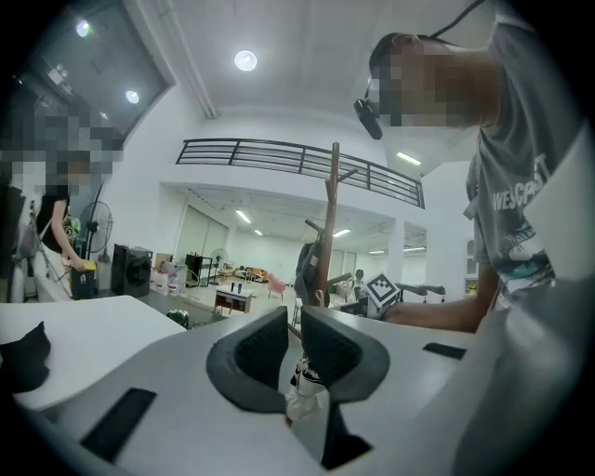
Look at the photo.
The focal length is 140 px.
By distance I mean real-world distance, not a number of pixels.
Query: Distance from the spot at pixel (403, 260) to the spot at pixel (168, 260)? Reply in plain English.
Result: Just about 18.0 ft.
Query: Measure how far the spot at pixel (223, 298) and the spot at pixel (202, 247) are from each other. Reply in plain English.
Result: Just about 11.2 ft.
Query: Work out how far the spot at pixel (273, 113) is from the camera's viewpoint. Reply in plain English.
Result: 10.0 ft.
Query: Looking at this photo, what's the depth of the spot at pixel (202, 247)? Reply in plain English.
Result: About 15.6 ft from the camera.
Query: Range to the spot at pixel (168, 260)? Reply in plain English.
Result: Roughly 9.6 ft.
